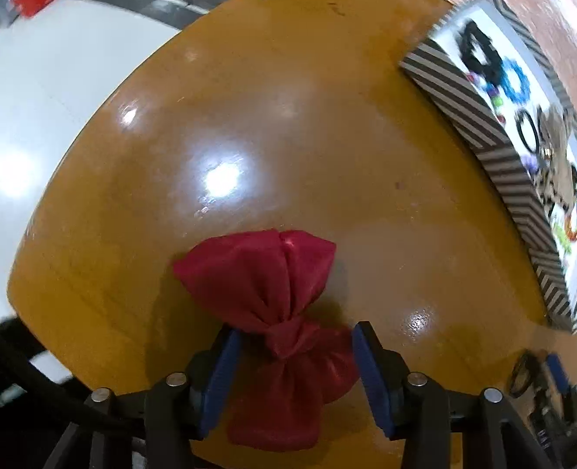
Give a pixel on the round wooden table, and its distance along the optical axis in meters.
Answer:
(299, 149), 0.128 meters

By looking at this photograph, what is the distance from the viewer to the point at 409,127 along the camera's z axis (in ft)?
0.463

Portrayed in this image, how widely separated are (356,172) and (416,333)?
10.1cm

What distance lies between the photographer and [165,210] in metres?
0.117

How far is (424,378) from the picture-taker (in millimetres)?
67

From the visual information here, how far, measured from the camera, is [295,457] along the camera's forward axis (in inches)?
4.95

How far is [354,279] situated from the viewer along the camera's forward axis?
0.435 ft

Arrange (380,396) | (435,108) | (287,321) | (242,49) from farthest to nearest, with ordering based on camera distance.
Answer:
(435,108) → (242,49) → (287,321) → (380,396)

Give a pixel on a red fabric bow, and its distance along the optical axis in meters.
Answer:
(281, 315), 0.101 meters

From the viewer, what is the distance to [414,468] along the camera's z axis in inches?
1.43

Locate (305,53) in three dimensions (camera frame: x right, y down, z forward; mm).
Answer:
(9, -106, 130)

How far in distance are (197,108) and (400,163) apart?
0.370 feet

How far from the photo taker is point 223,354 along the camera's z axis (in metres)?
0.086

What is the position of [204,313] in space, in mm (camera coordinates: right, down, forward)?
(-40, 37, 119)

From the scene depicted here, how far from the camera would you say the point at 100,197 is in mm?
110

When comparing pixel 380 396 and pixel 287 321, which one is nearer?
pixel 380 396

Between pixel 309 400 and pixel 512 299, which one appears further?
pixel 512 299

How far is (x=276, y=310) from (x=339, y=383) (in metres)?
0.050
